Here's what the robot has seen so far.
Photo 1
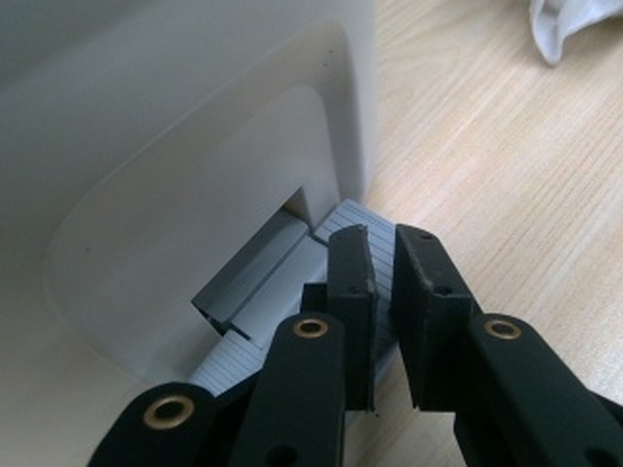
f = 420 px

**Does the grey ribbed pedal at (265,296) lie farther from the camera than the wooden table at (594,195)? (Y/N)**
N

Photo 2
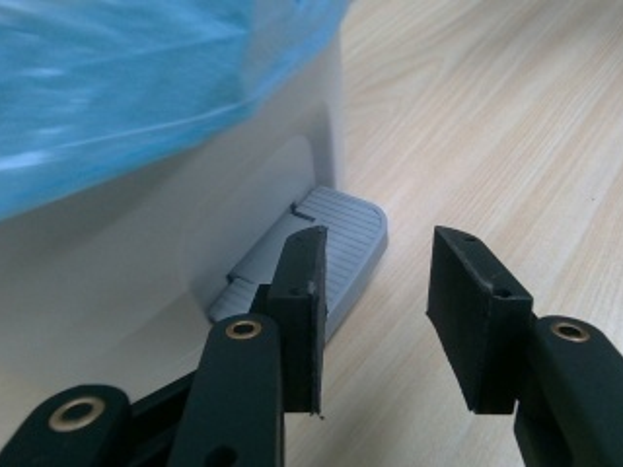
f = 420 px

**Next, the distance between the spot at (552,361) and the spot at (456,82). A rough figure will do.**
239 millimeters

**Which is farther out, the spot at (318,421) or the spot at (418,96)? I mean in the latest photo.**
the spot at (418,96)

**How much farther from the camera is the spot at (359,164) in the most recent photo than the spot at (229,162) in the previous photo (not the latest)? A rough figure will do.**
150 millimeters

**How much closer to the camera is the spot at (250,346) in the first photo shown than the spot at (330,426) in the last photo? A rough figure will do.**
50 millimeters

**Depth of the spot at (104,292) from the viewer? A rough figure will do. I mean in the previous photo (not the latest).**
64 millimeters

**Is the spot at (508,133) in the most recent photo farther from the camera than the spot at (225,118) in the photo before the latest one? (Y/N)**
Y

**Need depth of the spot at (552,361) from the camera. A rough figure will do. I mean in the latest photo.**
60 millimeters

